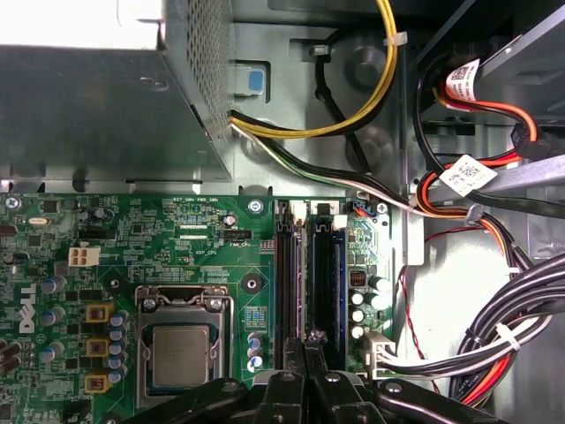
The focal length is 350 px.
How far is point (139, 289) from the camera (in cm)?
19.1
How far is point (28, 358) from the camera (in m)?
0.19
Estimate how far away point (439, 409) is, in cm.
8.6
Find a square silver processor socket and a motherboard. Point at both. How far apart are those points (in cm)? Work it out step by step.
Square silver processor socket: at (179, 348), depth ≈ 18.7 cm
Motherboard: at (139, 298), depth ≈ 18.9 cm
Offset across the image ≈ 3.5 cm
Depth offset = 18.9 − 18.7 = 0.2 cm
Distance = √(offset across the image² + depth offset²) = √(3.5² + 0.2²) = 3.5 cm
